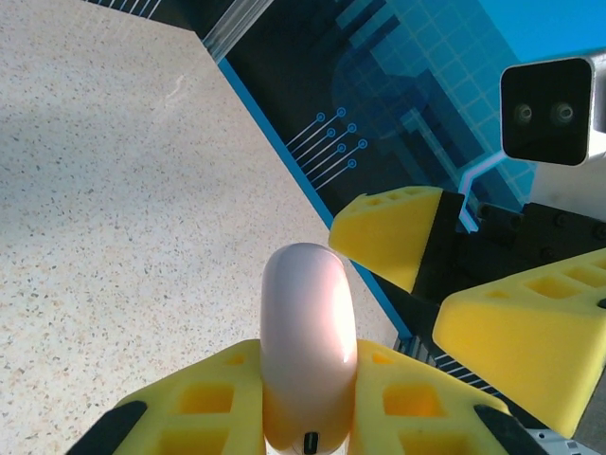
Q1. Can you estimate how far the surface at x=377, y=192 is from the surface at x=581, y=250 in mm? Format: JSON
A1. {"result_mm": 582}

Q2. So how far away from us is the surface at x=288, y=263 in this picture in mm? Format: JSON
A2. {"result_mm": 81}

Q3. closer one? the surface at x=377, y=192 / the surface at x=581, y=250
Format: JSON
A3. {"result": "surface at x=581, y=250"}

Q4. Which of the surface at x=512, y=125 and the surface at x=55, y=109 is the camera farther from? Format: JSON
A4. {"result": "surface at x=55, y=109"}

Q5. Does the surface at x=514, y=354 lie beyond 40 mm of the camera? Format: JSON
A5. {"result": true}

